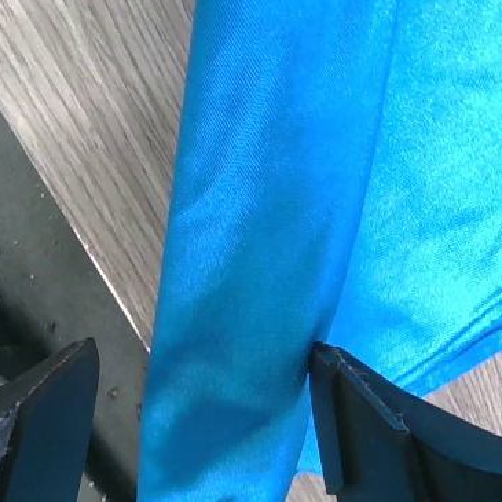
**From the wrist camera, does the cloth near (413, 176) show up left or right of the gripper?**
Looks like right.

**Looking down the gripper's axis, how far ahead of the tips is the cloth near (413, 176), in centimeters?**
It's 5.8 cm.

